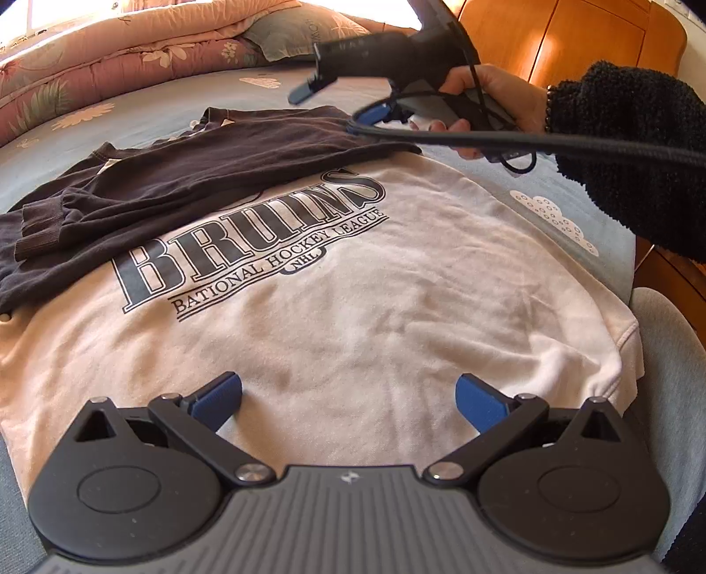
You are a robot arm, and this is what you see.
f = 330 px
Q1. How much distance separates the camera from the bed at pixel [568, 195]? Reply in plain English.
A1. About 409 millimeters from the camera.

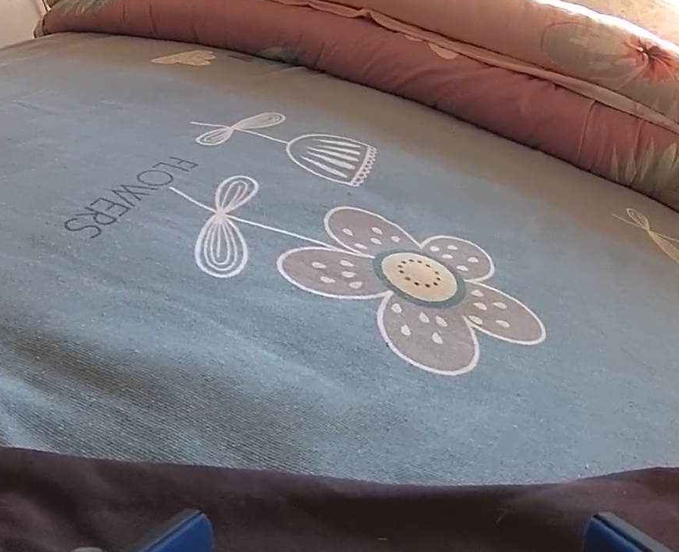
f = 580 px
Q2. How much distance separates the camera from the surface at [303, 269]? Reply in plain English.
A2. About 368 millimeters from the camera.

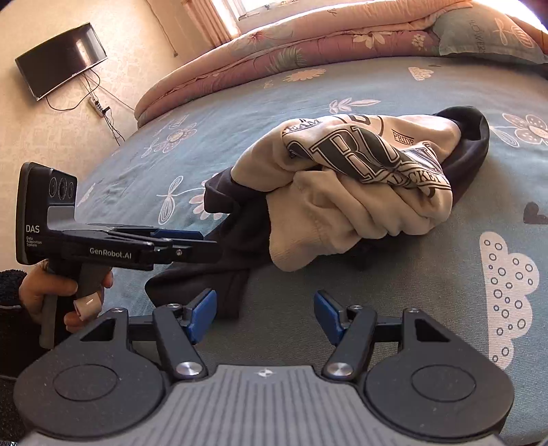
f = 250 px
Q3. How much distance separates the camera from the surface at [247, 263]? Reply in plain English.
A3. About 267 millimeters from the camera.

